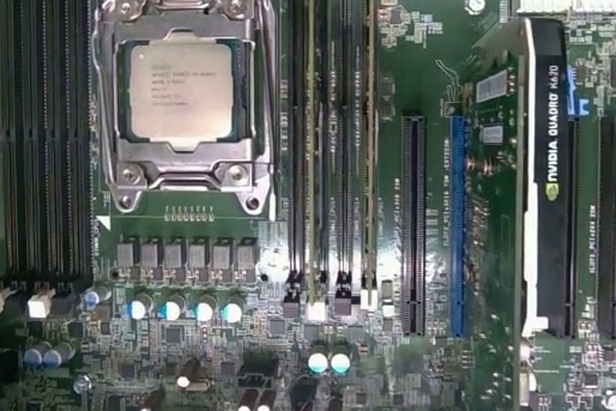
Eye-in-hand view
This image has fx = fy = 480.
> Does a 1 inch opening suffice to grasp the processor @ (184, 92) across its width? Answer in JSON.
{"estimate": false}
